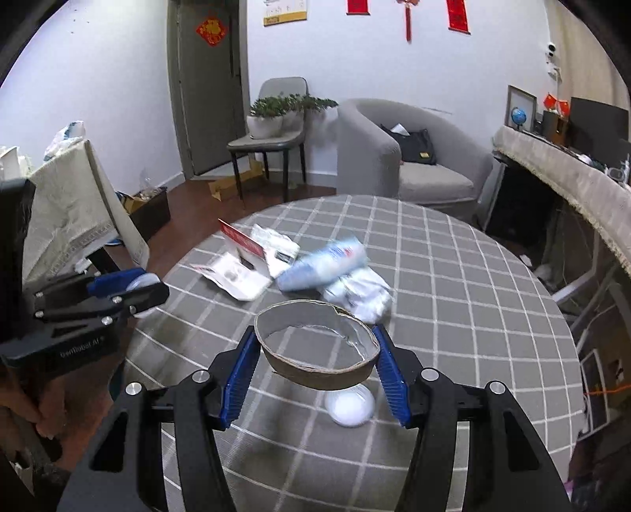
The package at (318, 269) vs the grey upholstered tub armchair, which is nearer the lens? In this photo, of the package at (318, 269) and the grey upholstered tub armchair, the one closer to the camera is the package.
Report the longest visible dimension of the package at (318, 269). In real life, the package at (318, 269) is about 8.4 cm long.
